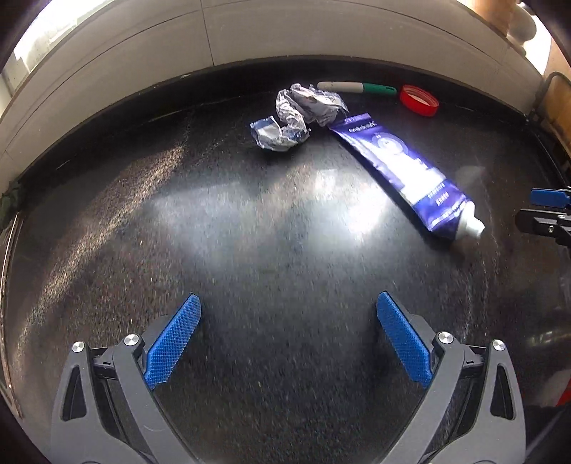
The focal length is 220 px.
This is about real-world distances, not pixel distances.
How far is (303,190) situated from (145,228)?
11.9 centimetres

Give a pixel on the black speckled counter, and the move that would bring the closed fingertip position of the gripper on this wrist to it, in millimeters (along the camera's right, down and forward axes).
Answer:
(250,250), offset (-21, -24, -2)

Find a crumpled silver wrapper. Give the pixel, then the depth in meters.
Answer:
[295, 117], 0.146 meters

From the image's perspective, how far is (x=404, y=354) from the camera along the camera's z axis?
72 mm

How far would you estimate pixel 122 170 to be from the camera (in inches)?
6.62

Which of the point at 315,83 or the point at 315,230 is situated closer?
the point at 315,230

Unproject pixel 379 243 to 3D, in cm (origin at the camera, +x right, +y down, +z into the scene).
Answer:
(5.9, 0.8, 12.9)

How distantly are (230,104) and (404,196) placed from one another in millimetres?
194

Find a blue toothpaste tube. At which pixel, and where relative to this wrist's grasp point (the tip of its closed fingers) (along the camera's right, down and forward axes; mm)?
[402,167], offset (88, -83, 13)

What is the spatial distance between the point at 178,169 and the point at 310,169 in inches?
4.23

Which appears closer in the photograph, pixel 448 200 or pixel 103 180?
pixel 448 200

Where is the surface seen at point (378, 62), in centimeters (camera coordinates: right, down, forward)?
(10.9, -20.1, 18.4)

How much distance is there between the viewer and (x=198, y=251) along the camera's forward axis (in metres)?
0.13

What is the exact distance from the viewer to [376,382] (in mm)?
92

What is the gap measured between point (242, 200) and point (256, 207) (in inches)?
0.46

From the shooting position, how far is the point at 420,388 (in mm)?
86

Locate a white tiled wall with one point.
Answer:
(213, 46)

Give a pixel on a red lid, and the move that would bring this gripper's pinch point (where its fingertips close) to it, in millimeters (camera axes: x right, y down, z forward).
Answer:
(418, 100), offset (166, -200, 71)

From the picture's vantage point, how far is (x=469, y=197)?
0.475ft

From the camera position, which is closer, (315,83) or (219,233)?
(219,233)

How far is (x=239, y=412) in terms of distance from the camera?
0.09 metres

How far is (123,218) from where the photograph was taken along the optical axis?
14.3cm
